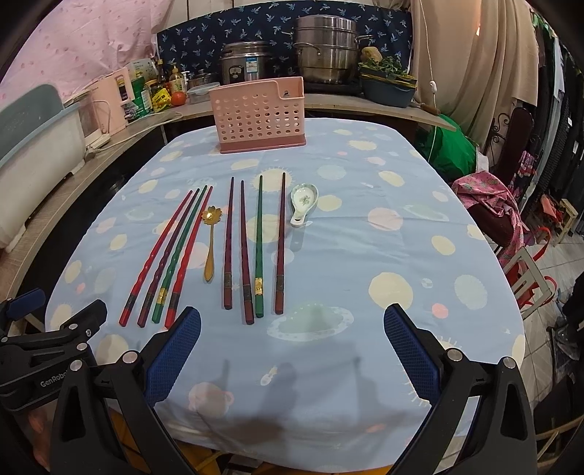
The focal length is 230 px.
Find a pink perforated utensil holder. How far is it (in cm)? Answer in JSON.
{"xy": [261, 115], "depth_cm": 38.8}
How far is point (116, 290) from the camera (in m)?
0.215
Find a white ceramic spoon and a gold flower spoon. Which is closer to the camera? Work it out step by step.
White ceramic spoon: pixel (302, 203), depth ≈ 30.4 cm
Gold flower spoon: pixel (210, 240), depth ≈ 26.7 cm
Depths: 26.7 < 30.4
Closer to the camera: gold flower spoon
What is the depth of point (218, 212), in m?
0.293
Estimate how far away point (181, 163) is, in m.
0.432
